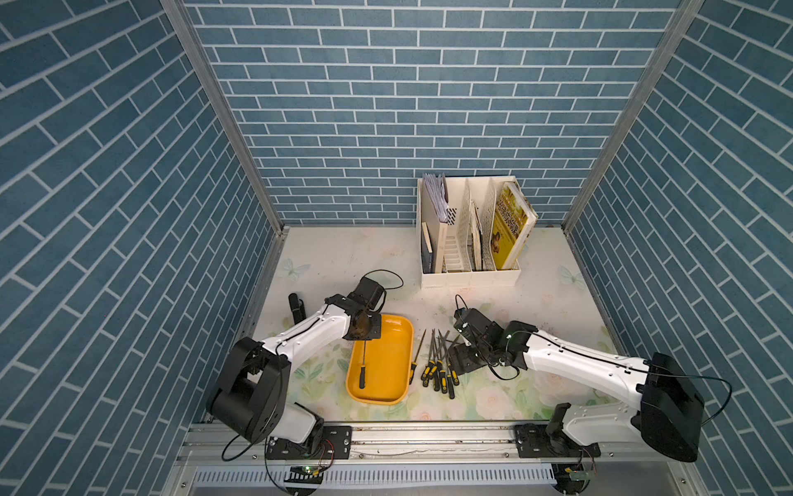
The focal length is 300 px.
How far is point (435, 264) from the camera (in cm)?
95.3
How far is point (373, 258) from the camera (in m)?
1.129
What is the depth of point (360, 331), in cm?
73.9
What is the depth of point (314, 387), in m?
0.841
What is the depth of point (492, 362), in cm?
66.4
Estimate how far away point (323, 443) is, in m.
0.742
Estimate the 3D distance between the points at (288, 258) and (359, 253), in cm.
26.2
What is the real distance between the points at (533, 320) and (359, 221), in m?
0.755
